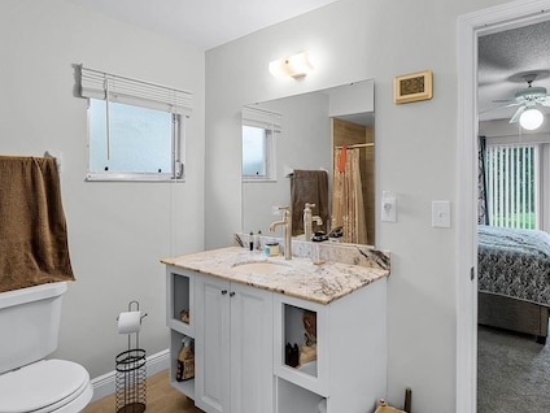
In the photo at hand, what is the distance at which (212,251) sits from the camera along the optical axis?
2.58 meters

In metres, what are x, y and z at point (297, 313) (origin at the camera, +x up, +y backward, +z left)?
(-0.53, -1.76, -0.13)

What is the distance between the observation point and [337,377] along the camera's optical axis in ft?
4.93

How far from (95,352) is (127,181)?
1105 millimetres

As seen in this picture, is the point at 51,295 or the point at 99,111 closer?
the point at 51,295

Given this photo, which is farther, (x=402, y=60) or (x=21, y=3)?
(x=21, y=3)

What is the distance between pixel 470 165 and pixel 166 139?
2.14 meters

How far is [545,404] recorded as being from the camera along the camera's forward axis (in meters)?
1.93

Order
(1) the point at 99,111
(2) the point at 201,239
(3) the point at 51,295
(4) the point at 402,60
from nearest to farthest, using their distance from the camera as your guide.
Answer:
(4) the point at 402,60
(3) the point at 51,295
(1) the point at 99,111
(2) the point at 201,239

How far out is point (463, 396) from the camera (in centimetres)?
154

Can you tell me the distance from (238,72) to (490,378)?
9.40 ft

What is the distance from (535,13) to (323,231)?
1.53m

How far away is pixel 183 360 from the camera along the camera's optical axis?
227 centimetres

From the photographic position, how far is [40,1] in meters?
2.15

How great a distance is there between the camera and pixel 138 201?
258 centimetres

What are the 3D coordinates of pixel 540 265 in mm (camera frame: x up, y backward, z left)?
(-506, -2613, -2260)

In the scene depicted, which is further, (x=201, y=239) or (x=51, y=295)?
(x=201, y=239)

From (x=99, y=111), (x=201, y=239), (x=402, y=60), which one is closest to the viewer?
(x=402, y=60)

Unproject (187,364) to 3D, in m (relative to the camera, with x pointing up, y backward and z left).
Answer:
(-0.95, -2.27, 0.50)

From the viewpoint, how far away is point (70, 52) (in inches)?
89.4

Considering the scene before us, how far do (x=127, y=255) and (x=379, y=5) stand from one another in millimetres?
2243

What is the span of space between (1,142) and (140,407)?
170 cm

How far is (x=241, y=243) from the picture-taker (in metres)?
2.63
